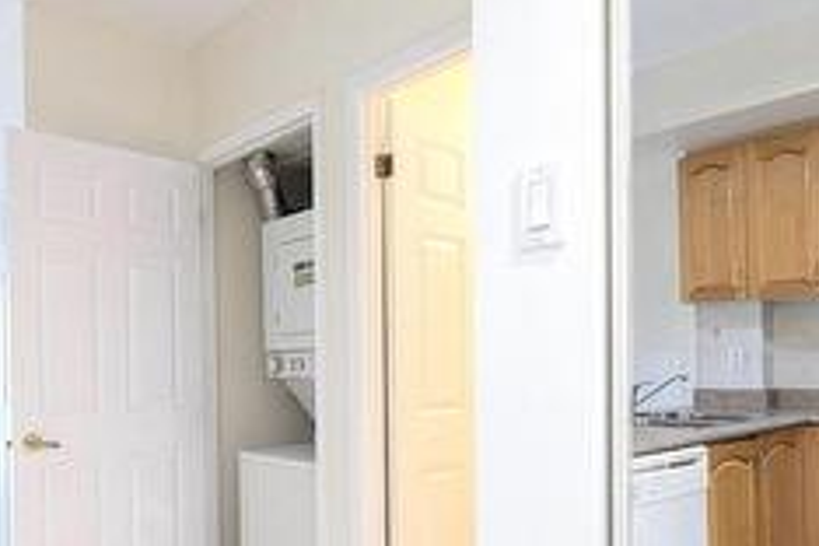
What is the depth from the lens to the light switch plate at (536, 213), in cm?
101.2
